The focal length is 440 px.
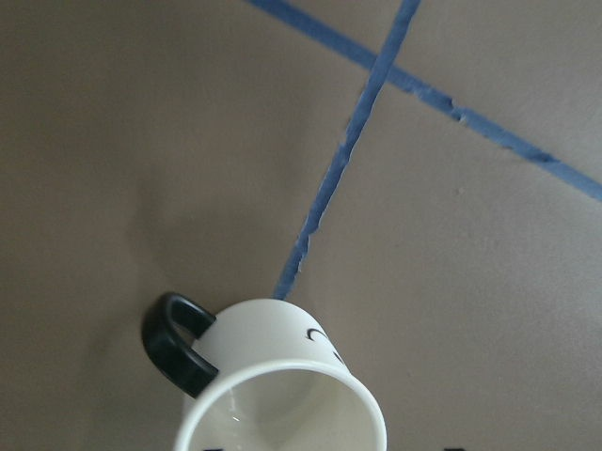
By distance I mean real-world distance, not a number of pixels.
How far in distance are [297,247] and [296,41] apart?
0.343 ft

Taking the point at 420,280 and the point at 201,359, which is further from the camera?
the point at 420,280

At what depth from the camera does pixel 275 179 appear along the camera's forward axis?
227mm

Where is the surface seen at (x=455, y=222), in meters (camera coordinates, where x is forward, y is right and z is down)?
(0.248, 0.088, -0.003)

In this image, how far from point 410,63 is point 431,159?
0.051 metres

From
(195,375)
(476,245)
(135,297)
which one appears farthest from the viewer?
(476,245)

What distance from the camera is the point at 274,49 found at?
0.212 m

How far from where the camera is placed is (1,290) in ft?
0.726

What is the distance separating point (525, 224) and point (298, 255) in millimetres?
134

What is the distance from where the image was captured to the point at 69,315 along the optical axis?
230 millimetres

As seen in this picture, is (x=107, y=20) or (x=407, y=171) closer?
(x=107, y=20)

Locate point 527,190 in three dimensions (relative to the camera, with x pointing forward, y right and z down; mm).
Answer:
(249, 129, -21)

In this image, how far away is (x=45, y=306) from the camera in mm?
227

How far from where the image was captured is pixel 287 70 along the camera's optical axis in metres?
0.215

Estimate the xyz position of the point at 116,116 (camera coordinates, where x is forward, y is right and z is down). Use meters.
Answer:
(0.209, -0.089, -0.053)

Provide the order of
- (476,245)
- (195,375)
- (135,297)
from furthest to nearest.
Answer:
1. (476,245)
2. (135,297)
3. (195,375)

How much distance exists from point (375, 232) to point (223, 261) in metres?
0.085

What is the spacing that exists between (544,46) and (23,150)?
0.268 meters

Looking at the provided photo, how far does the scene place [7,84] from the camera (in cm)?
19.9

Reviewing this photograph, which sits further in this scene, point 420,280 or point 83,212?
point 420,280

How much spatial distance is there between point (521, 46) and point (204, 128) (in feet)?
0.557

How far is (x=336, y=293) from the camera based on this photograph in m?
0.248

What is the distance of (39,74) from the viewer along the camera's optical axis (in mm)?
200
